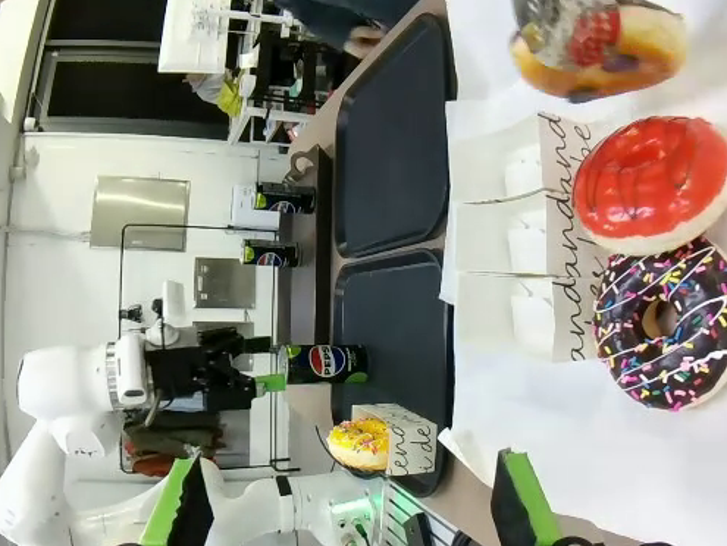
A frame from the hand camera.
[request] whats closer to the camera the red donut near (657, 185) or the paper near (627, 479)
Answer in a sentence.
[reply] That would be the red donut.
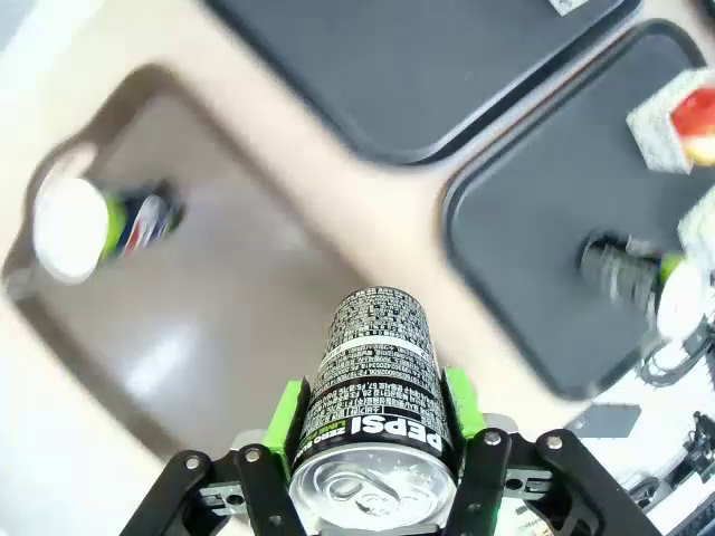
[request] whats closer to the camera the can near (377, 385) or point (34, 121)
Answer in a sentence.
[reply] That would be the can near (377, 385).
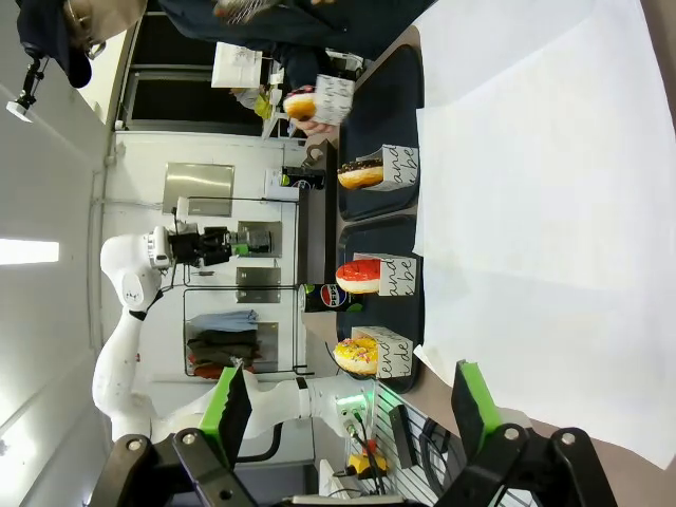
[request] whats closer to the camera the big white paper sheet near (538, 212) or point (506, 458)
Answer in a sentence.
[reply] That would be point (506, 458).
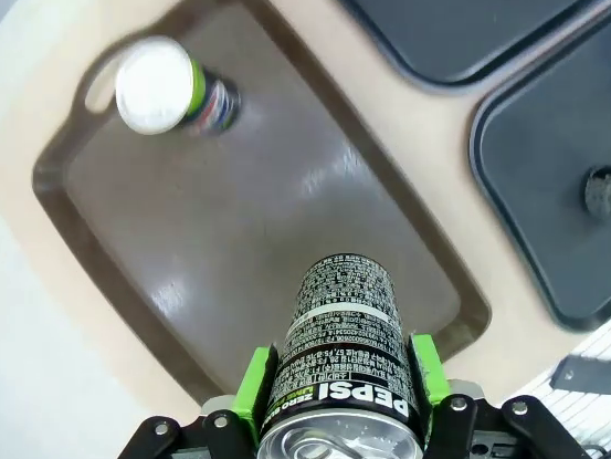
[request] whats closer to the camera the can near (340, 356) or point (439, 44)
Answer in a sentence.
[reply] That would be the can near (340, 356).
